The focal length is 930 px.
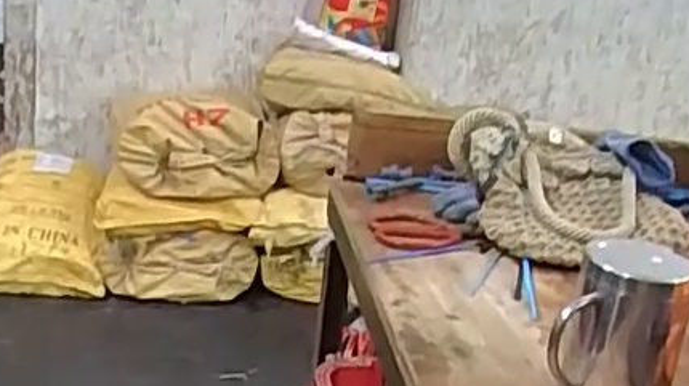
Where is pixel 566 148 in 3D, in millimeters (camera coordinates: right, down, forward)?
(252, -51, 1044)

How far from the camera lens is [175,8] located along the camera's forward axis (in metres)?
2.590

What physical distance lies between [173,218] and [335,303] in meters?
1.255

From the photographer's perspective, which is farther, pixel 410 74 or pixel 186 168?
pixel 410 74

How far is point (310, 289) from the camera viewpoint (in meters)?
2.295

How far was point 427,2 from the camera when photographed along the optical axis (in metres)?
2.523

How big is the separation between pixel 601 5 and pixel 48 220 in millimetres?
1567

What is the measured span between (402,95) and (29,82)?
1.063 meters

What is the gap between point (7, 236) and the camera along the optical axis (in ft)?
7.310

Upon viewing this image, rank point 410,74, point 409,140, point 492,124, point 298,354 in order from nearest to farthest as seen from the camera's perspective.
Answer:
point 492,124
point 409,140
point 298,354
point 410,74

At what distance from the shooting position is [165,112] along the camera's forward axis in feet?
7.472

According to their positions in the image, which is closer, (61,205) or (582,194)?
(582,194)

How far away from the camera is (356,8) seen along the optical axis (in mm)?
2576

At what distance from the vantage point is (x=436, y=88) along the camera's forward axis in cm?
258.1

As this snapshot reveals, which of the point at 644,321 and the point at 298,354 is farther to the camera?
the point at 298,354

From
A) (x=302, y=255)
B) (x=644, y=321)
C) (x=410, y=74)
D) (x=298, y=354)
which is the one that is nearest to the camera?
(x=644, y=321)

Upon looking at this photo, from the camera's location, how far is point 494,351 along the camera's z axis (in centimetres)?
74.2

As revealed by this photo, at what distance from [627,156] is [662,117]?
1.838 metres

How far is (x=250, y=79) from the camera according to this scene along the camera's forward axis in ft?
9.054

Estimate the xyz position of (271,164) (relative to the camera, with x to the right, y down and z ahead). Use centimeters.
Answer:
(-17.6, -7.0, 226.4)

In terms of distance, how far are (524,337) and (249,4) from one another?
227.0cm

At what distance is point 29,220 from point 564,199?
5.312ft

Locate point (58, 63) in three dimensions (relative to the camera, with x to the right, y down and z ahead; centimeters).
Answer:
(-82.3, -37.4, 272.1)
